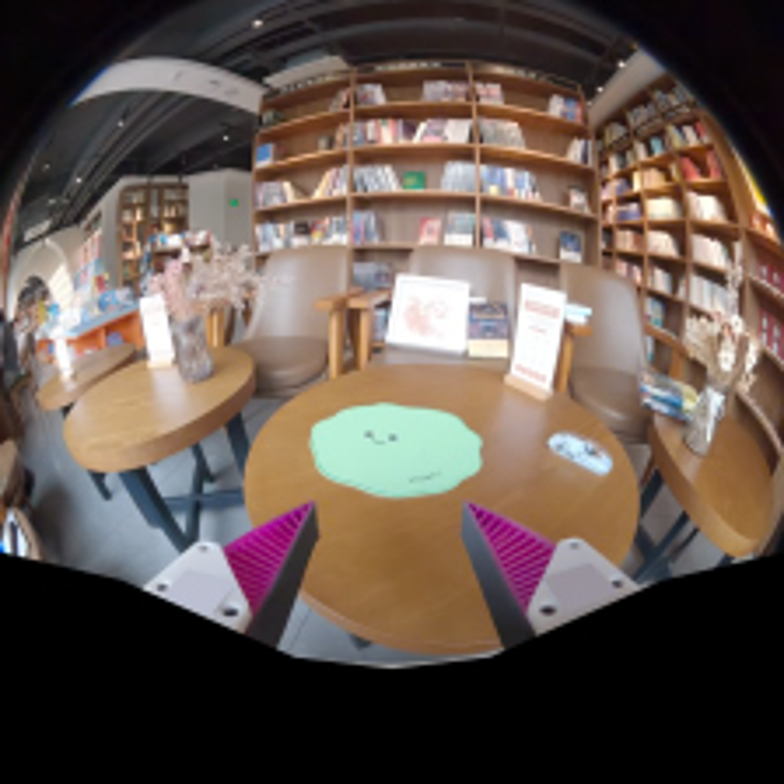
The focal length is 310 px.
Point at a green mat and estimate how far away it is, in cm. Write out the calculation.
Position in the image: (393, 446)
Edges: (313, 449), (481, 449)
Span in pixels = 481 − 313 = 168 px
True span ≈ 24.2 cm
Distance from the camera = focal length × true span / span in pixels = 310 × 24.2 / 168 = 44.7 cm
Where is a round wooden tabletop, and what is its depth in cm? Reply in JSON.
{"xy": [404, 526], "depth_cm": 30.4}
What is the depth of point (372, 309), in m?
1.059
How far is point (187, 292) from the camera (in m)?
0.510
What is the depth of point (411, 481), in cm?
36.9
